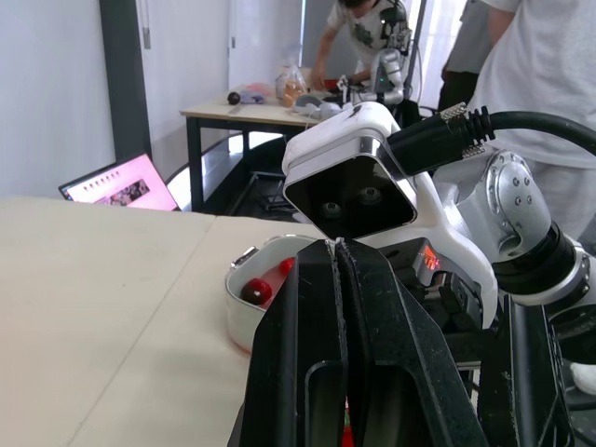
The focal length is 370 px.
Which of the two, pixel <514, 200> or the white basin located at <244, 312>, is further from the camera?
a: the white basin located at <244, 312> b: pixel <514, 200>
a
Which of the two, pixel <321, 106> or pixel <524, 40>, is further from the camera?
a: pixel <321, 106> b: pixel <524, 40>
a
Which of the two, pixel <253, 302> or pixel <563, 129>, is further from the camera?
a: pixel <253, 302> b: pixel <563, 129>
a
